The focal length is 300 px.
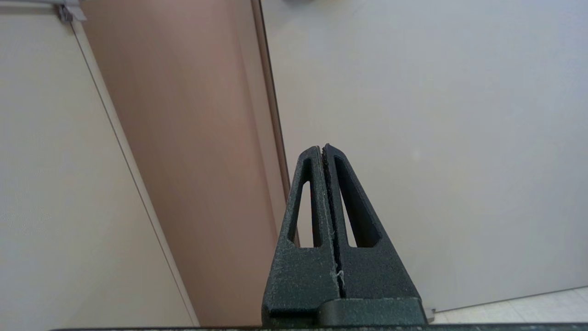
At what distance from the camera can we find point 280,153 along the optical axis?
24.63 inches

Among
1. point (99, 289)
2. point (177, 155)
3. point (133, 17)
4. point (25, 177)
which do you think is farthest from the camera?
point (177, 155)

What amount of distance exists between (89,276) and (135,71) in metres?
0.377

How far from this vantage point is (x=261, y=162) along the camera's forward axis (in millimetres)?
647

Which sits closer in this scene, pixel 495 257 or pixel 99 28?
pixel 99 28

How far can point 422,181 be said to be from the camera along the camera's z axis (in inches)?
26.09

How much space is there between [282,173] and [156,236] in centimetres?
27.6

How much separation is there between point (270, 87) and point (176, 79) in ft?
0.602

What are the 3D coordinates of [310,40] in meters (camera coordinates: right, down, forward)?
(0.030, -0.233, 0.536)

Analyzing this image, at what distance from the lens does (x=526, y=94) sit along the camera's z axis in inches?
23.16

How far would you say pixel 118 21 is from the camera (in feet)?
1.747

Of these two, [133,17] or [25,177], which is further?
[133,17]

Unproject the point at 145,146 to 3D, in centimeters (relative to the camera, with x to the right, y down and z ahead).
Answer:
(-31.4, -4.9, 63.1)

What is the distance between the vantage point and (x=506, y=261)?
0.763 meters

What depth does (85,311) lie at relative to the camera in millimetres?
372

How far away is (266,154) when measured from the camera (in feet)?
2.053

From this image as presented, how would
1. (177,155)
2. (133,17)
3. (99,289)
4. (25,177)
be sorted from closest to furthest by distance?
(25,177) → (99,289) → (133,17) → (177,155)

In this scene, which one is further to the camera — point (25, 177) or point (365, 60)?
point (365, 60)

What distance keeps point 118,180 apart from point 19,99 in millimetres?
181

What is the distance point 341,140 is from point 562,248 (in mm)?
655

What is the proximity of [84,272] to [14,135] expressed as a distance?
18.2 cm

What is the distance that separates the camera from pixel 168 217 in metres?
0.705

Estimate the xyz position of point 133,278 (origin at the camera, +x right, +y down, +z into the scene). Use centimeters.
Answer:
(-25.9, 17.6, 47.9)
